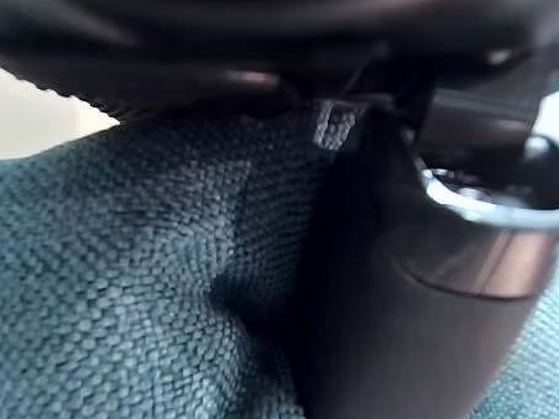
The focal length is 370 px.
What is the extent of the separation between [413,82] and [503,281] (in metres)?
0.030

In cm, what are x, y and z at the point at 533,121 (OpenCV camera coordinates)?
(3.4, -1.2, 5.2)

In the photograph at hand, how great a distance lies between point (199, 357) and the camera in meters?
0.051

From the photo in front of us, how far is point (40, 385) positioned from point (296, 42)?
57 mm

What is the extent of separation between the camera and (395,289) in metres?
0.050

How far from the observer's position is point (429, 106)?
0.179 feet

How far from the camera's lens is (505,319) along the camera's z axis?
0.167 feet

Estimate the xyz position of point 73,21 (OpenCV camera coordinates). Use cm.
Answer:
(-2.6, -2.4, 4.7)

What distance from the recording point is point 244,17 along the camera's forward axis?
4.7 cm

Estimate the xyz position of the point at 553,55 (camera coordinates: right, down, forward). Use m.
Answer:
(0.038, -0.021, 0.054)

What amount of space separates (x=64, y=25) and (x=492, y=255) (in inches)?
2.45

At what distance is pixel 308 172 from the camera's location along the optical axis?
61 millimetres

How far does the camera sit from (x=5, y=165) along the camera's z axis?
57 mm

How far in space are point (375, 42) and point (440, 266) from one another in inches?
1.23

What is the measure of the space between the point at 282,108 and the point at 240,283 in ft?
0.095

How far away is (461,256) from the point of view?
4.8 cm

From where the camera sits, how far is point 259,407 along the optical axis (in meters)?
0.054
